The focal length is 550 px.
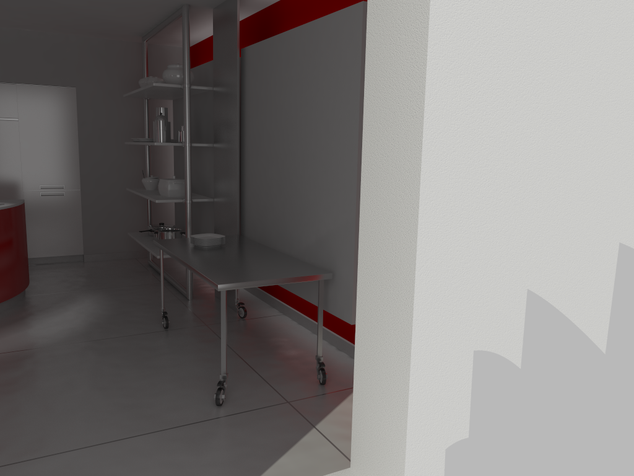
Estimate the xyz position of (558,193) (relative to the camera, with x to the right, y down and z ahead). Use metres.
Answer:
(0.80, -0.15, 1.82)

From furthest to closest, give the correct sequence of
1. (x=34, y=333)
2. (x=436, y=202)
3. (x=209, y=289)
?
(x=209, y=289), (x=34, y=333), (x=436, y=202)

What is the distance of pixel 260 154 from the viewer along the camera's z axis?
14.0 ft

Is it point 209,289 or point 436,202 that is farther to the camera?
point 209,289

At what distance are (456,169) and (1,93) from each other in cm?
593

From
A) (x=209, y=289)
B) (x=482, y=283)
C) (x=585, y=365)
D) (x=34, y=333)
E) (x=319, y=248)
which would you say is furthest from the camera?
(x=209, y=289)

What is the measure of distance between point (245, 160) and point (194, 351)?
1614 mm

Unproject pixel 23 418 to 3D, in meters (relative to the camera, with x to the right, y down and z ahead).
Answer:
(-1.52, 0.94, 2.85)

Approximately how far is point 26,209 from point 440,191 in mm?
5904

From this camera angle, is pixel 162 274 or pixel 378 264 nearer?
pixel 378 264

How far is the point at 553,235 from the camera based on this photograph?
1839mm

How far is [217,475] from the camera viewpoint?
240 centimetres

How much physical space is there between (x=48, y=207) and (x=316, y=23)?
4.37m

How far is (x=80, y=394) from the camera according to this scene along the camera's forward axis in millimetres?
3135

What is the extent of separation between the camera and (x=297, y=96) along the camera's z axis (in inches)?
144

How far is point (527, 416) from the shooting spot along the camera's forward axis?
1.92 m

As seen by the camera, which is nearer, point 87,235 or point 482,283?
point 482,283

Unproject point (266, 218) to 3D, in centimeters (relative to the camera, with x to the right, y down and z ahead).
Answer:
(-39, -15, 423)

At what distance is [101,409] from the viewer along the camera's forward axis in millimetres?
2961

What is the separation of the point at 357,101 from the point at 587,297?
162 cm

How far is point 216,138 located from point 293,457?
3.16m

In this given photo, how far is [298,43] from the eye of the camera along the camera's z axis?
3.61 m

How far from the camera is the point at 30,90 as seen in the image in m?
6.05
